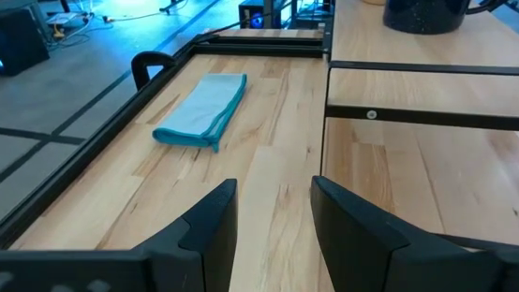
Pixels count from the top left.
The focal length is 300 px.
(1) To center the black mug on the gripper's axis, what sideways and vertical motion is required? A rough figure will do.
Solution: right 8 inches, then up 3 inches
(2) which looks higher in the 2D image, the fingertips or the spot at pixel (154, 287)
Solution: the fingertips
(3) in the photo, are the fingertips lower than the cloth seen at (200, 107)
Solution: yes
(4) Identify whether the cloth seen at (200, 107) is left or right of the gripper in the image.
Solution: left
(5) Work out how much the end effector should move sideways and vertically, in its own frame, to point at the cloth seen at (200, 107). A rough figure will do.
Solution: left 3 inches, then down 3 inches
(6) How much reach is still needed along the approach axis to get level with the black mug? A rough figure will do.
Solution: roughly 10 inches
